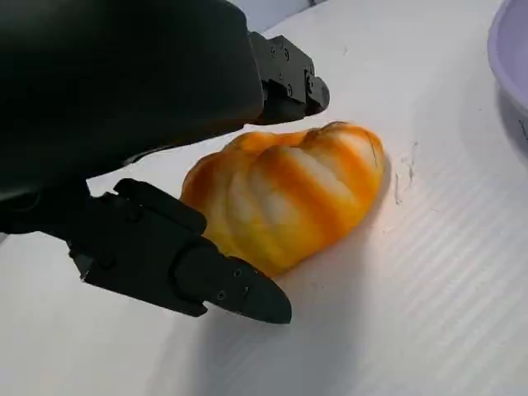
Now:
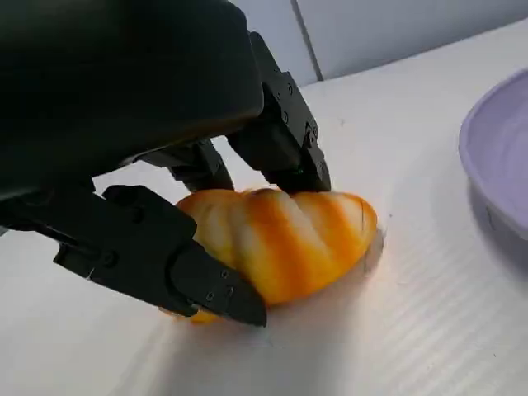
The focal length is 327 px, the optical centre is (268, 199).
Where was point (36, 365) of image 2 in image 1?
[93, 345]
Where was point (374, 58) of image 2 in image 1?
out of view
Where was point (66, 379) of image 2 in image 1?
[124, 355]
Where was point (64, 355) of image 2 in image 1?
[116, 334]
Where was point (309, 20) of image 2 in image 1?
out of view
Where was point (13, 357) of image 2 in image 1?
[70, 340]
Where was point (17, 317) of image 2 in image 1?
[62, 304]
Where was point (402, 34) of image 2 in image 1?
out of view
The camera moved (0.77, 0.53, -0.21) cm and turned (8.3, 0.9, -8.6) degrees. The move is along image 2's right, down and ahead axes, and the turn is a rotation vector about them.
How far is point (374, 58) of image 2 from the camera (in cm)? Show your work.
Same point in image 1: out of view, so can't triangulate
Depth ≈ 41.0 cm
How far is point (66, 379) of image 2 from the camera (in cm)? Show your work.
Same point in image 1: (124, 355)
Lens distortion: small
With the camera's turn undone = (124, 355) rotated by (-8.3, -0.9, 8.6) degrees = (78, 392)
Disparity in y = 392 - 379 = 13 px
Pixels from centre = 392 - 199 = 193 px
Depth = (focal length × move down - pixels from centre × move ahead) / disparity = (327 × 0.53 - 193 × (-0.21)) / 13 = (173.31 - (-40.53)) / 13 = 213.84 / 13 = 16.4 cm
